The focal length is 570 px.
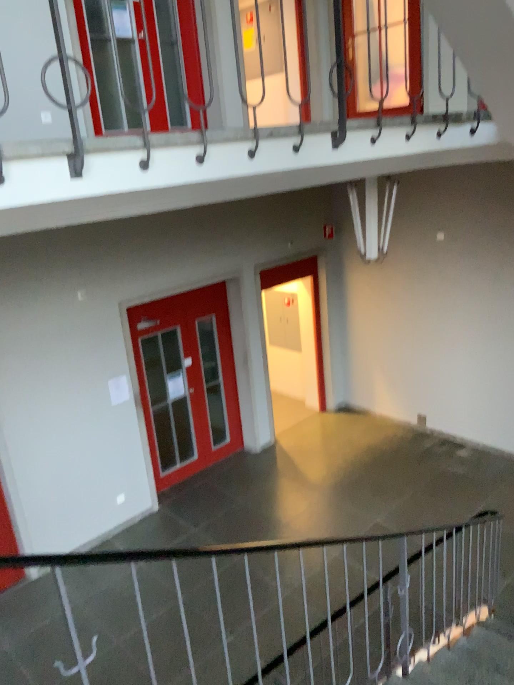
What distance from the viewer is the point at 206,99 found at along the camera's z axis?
2408 mm

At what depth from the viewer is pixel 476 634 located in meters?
3.91

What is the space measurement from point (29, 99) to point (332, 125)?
156cm

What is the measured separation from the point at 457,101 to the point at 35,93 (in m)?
2.59

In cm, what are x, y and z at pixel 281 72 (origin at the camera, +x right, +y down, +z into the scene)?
(12, -120, 262)

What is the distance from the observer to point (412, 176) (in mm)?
4598

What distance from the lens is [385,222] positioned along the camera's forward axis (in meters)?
4.81

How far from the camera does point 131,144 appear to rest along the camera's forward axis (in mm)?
2271

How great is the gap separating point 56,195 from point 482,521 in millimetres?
3540

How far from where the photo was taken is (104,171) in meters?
2.23

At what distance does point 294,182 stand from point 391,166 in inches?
30.6

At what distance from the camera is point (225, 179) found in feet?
8.40

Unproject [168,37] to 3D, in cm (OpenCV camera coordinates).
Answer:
(-34, -115, 222)

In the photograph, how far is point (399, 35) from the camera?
3.09 m

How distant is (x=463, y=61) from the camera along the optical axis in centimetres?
251

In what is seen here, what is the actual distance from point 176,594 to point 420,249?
12.1 feet

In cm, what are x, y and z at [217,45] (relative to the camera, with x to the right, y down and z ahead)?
(-16, -119, 236)
